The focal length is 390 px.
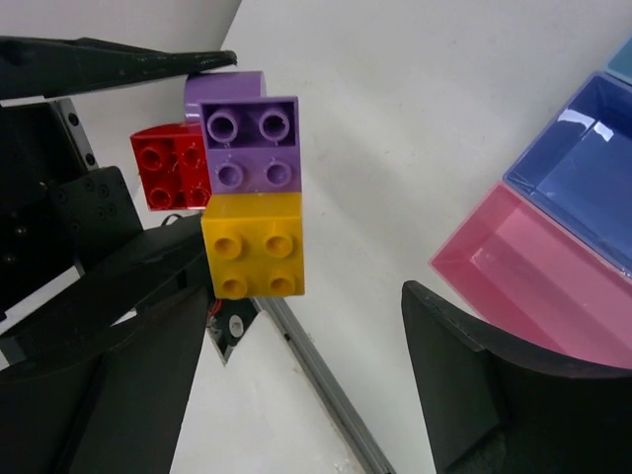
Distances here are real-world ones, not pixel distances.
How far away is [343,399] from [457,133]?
288mm

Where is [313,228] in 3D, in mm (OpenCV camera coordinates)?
(-5, -13, 445)

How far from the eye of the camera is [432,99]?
1.149 ft

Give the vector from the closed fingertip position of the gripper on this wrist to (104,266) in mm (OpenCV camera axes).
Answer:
(-90, -7, 24)

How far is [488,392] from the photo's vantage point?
0.239 feet

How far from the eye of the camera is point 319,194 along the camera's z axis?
17.32 inches

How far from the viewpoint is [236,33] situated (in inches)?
21.75

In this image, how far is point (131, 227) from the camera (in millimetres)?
210

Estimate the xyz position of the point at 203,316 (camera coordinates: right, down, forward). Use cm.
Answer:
(-4.2, 2.8, 14.2)

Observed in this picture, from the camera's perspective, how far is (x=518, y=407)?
62 mm

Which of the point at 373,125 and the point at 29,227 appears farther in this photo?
the point at 373,125

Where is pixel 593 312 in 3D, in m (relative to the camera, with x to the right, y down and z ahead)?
(0.189, 0.050, 0.264)

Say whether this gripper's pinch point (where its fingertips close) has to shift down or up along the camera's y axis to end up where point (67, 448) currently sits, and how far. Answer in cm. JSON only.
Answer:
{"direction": "down", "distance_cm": 1.7}

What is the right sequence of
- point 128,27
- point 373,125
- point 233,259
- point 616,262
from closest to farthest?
point 233,259 → point 616,262 → point 373,125 → point 128,27

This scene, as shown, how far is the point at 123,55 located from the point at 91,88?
18 millimetres

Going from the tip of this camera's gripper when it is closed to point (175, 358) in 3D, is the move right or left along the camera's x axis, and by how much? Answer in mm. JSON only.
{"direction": "left", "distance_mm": 36}

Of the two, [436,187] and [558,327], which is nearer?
[558,327]

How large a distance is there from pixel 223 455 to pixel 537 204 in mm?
535

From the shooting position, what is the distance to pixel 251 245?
12.6 centimetres

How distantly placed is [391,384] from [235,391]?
0.26 m

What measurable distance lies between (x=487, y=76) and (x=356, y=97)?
0.13m

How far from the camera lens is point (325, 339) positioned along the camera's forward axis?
16.97 inches

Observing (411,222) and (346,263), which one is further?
(346,263)

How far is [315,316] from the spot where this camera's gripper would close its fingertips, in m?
0.30

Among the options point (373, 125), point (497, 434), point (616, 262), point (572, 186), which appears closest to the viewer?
point (497, 434)

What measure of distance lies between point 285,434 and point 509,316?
0.32 m

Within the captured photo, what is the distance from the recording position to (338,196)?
1.385ft
